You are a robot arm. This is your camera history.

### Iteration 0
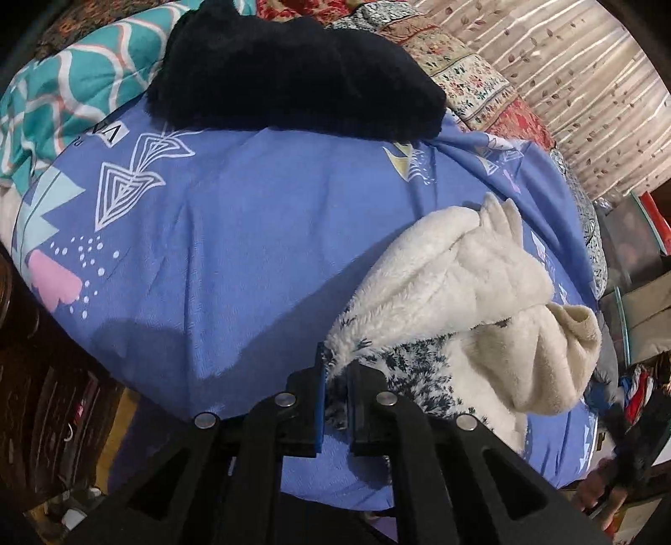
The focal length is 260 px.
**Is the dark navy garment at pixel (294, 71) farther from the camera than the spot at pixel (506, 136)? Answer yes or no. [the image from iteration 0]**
No.

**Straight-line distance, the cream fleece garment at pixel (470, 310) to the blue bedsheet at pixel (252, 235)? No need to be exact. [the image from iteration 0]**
Approximately 17 cm.


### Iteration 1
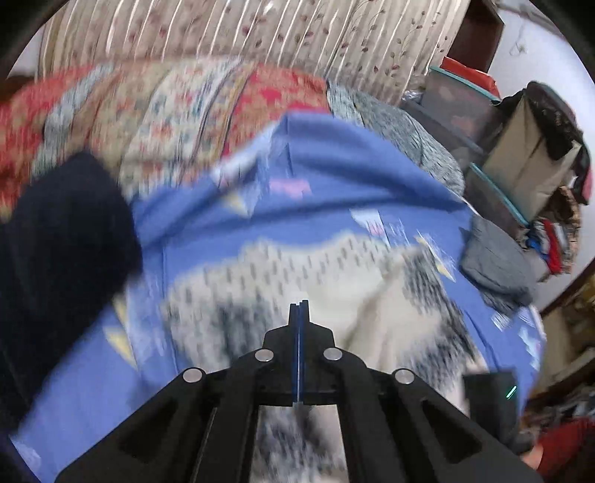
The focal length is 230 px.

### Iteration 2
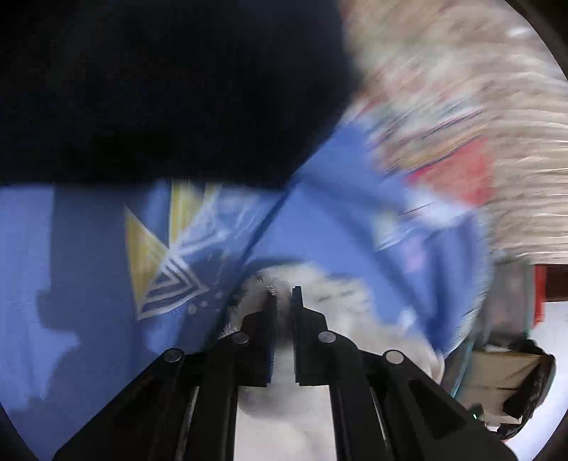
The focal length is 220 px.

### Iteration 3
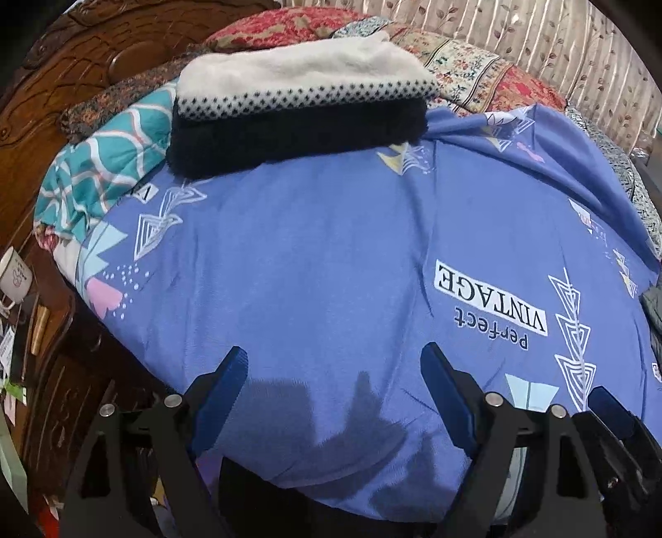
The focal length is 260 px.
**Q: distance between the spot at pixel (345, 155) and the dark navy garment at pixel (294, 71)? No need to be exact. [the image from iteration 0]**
My estimate is 12 cm.

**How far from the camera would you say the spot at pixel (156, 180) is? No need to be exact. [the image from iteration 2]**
I'd estimate 13 cm.

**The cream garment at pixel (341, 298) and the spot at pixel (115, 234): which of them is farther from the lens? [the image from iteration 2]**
The cream garment at pixel (341, 298) is the more distant one.

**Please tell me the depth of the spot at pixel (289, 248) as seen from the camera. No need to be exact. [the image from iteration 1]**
Around 34 cm.

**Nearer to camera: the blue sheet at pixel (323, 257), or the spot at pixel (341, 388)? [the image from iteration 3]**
The spot at pixel (341, 388) is closer to the camera.

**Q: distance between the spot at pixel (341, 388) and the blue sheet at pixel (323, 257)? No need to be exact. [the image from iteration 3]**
That's roughly 13 cm.

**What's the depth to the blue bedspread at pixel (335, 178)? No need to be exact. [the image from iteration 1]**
Looks like 44 cm.

